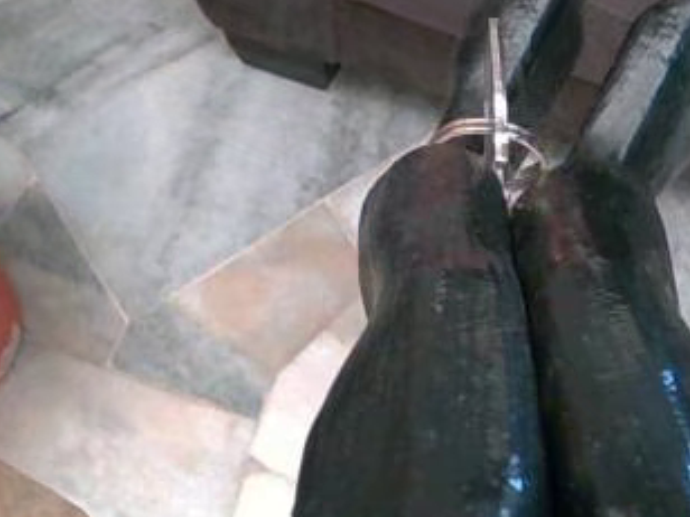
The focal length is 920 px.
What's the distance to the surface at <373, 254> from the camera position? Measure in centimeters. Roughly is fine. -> 8 cm
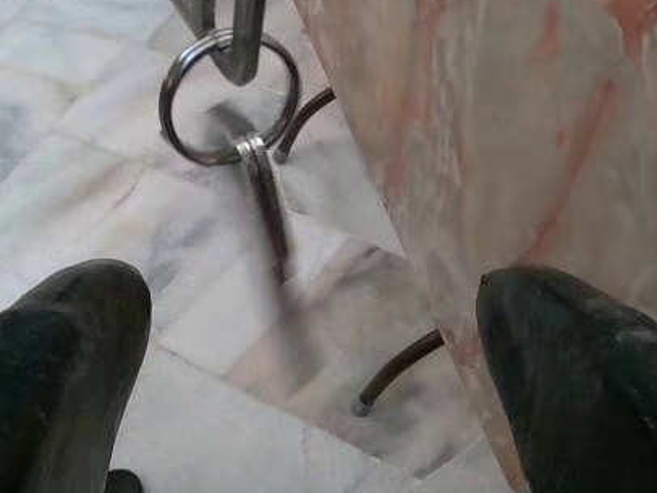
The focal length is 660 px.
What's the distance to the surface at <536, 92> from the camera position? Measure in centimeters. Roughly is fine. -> 50 cm
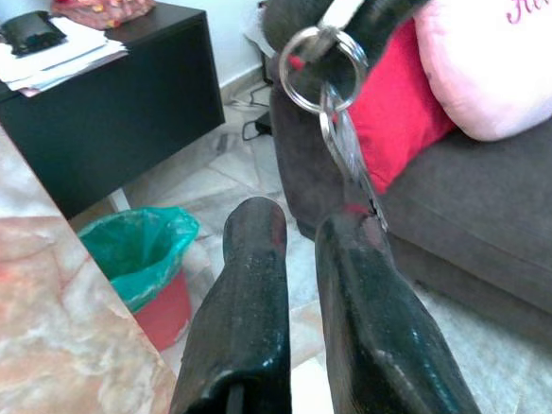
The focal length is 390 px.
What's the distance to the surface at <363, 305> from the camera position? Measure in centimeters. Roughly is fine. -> 6 cm
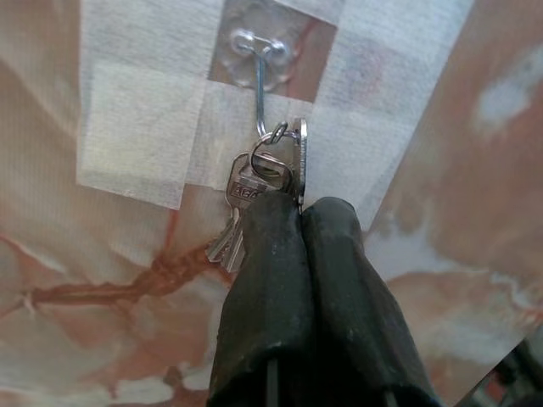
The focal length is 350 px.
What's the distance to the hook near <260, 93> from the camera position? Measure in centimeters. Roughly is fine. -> 10 cm
